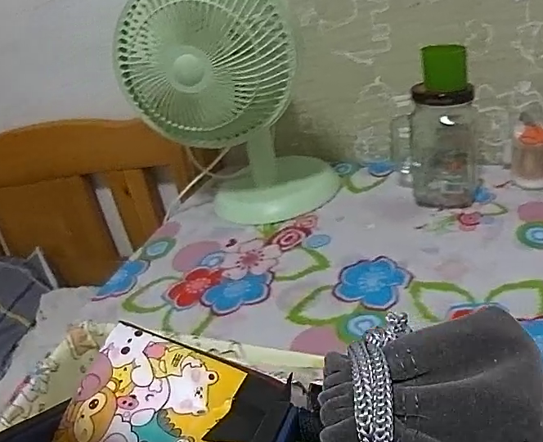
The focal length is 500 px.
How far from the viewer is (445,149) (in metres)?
0.534

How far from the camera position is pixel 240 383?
0.453 ft

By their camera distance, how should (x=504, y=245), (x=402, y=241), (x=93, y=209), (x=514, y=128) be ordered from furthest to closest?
(x=93, y=209) > (x=514, y=128) > (x=402, y=241) > (x=504, y=245)

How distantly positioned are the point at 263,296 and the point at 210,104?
208 millimetres

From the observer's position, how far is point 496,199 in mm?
565

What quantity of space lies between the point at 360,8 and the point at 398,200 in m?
0.268

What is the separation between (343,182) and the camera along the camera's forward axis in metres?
0.686

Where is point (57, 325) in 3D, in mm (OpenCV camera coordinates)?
(-326, 139, 695)

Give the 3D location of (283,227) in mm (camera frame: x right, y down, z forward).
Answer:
(14, 7, 610)

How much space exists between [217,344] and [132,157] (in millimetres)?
635

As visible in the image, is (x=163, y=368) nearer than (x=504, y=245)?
Yes

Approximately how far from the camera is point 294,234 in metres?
0.587

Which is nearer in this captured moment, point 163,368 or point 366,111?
point 163,368

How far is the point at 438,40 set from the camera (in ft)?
2.012

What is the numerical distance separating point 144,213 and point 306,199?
0.397m

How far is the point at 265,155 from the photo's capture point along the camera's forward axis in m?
0.660

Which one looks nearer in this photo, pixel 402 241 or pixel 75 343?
pixel 75 343

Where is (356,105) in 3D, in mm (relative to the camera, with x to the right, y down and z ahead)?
(116, -166, 703)

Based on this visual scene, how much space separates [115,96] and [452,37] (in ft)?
1.861

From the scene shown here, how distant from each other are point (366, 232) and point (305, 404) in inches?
17.60

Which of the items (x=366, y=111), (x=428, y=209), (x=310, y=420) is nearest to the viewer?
(x=310, y=420)

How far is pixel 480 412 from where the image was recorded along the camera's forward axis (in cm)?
8.9

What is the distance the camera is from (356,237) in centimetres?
55.0
